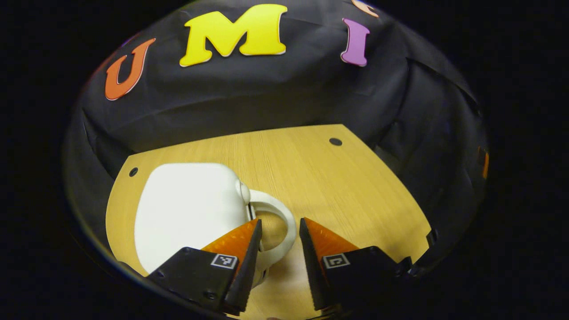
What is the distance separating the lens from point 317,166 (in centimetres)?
42.2

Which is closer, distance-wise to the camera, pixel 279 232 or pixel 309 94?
pixel 279 232

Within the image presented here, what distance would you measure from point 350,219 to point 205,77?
24.71 inches

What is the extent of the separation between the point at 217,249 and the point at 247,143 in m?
0.44

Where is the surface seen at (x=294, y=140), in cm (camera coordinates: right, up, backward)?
(3.7, 8.8, -50.7)

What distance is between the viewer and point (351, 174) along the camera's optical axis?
1.316ft

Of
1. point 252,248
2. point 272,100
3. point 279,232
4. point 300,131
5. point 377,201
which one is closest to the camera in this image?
point 252,248

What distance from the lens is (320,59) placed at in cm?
35.6

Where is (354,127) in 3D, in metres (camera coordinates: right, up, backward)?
(0.347, 0.191, -0.618)

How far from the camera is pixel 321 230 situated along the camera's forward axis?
0.12 m

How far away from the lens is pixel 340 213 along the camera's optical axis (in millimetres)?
310

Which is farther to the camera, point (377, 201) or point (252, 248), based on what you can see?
point (377, 201)

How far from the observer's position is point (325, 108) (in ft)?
1.71

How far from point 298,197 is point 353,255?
281 mm

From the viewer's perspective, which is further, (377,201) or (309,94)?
(309,94)

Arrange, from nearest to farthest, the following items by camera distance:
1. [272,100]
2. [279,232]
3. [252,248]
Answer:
[252,248], [279,232], [272,100]

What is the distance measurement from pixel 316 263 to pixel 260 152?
0.42 meters

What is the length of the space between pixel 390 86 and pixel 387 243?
746 mm

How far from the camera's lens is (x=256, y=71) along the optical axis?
357 mm

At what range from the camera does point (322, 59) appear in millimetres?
357

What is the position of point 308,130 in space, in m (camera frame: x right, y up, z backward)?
(0.102, 0.146, -0.558)

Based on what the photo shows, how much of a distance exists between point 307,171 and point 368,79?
525 millimetres

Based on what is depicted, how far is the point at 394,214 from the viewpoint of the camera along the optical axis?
11.56 inches
